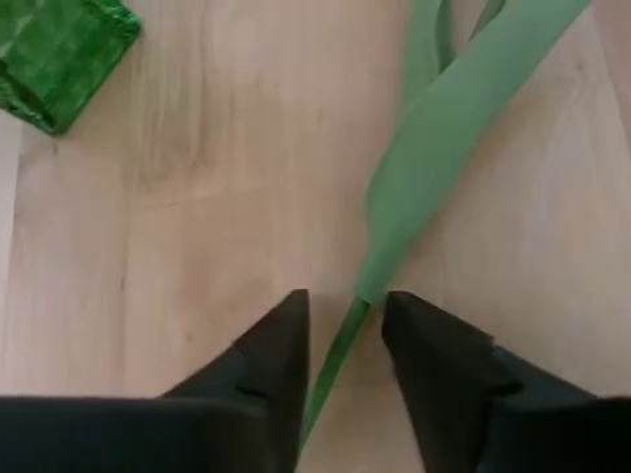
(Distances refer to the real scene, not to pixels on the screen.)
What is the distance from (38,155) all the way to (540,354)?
0.528ft

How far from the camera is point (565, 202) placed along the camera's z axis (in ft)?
0.32

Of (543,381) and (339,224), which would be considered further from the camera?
(339,224)

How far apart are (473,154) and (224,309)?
7.4cm

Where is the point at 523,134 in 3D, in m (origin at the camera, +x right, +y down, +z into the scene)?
(0.049, -0.024, 0.099)

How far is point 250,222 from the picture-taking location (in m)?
0.12

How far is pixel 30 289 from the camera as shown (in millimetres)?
133

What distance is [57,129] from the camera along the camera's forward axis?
14.2 cm

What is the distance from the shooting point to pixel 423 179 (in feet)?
0.32

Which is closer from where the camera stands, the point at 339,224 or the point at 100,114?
the point at 339,224

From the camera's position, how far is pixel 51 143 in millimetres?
142

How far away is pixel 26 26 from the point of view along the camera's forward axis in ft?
0.41

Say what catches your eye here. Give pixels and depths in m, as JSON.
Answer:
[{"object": "green vase", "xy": [16, 53], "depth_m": 0.128}, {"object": "green stem", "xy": [331, 361], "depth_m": 0.105}]

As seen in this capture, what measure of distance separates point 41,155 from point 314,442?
12.7 centimetres

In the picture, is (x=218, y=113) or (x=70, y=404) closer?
(x=70, y=404)

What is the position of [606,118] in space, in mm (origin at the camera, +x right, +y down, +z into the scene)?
(68, -28, 99)

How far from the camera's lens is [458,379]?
0.07 meters

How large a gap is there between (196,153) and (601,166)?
10.6cm
